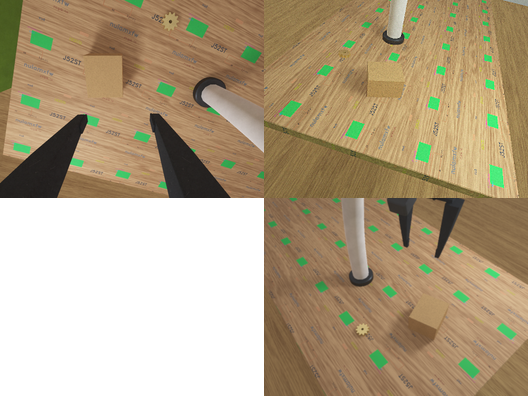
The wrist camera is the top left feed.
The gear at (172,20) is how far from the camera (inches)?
14.1 inches.

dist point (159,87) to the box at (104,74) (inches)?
6.7 inches.

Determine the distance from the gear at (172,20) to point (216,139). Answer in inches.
16.3 inches.

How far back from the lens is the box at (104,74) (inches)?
13.5 inches.

